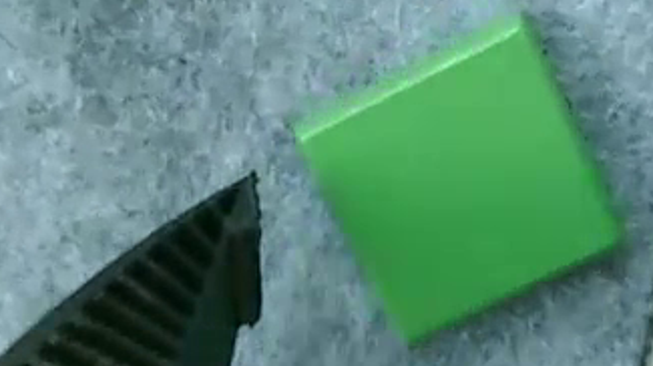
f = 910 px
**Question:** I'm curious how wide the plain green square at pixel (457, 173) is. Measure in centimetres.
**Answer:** 3.5

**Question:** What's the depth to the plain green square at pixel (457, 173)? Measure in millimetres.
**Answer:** 126

